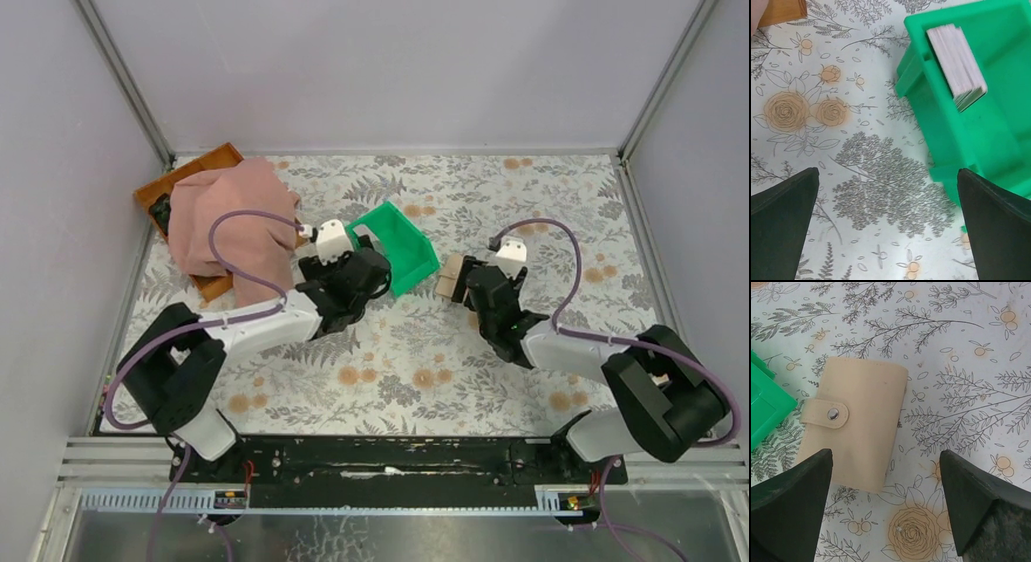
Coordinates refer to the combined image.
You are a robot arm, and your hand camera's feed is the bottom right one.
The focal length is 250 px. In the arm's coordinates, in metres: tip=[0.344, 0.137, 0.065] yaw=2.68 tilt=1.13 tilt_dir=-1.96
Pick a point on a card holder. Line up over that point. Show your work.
Card holder: pixel (856, 422)
Going straight down, the gripper lands at: (898, 465)
Gap right in the image ≈ -0.031 m
Gap up in the image ≈ 0.033 m
Image right, in the arm's axes = (cos(yaw), sin(yaw)) = (cos(2.68), sin(2.68)) = (-0.895, 0.445)
Image up, in the arm's axes = (-sin(yaw), cos(yaw)) = (-0.445, -0.895)
Move = gap right × image right + gap up × image up = -0.031 × (-0.895, 0.445) + 0.033 × (-0.445, -0.895) = (0.013, -0.043) m
Target = tip + move = (0.344, 0.137) + (0.013, -0.043) = (0.357, 0.094) m
Length of the move = √(0.013² + (-0.043)²) = 0.045 m
Lined up before moving (within 0.02 m)? 0.045 ≥ 0.02, so no
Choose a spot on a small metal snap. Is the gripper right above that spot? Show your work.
Small metal snap: pixel (834, 414)
Going straight down, the gripper lands at: (898, 465)
Gap right in the image ≈ -0.048 m
Gap up in the image ≈ 0.039 m
Image right, in the arm's axes = (cos(yaw), sin(yaw)) = (cos(2.68), sin(2.68)) = (-0.895, 0.445)
Image up, in the arm's axes = (-sin(yaw), cos(yaw)) = (-0.445, -0.895)
Move = gap right × image right + gap up × image up = -0.048 × (-0.895, 0.445) + 0.039 × (-0.445, -0.895) = (0.026, -0.056) m
Target = tip + move = (0.344, 0.137) + (0.026, -0.056) = (0.370, 0.081) m
Length of the move = √(0.026² + (-0.056)²) = 0.062 m
Lined up (within 0.02 m)? 0.062 ≥ 0.02, so no
